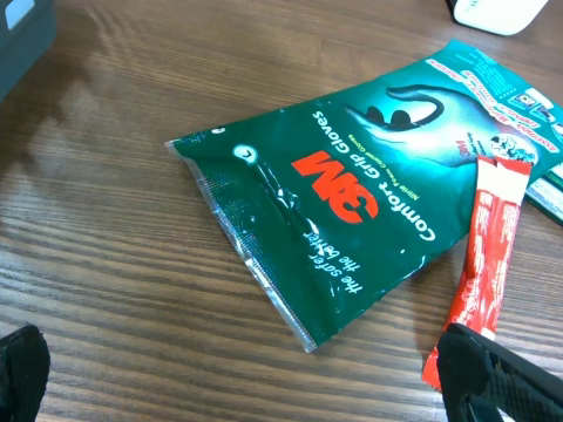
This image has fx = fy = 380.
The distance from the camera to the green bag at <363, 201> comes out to 0.229 meters.
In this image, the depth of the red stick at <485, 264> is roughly 0.224 meters.
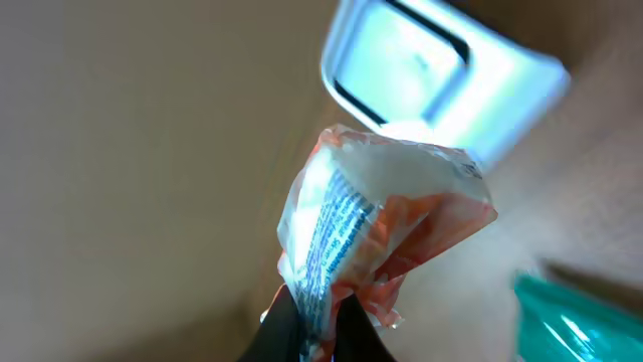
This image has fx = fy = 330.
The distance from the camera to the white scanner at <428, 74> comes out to 0.195 meters.
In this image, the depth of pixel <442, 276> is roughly 0.295 meters.
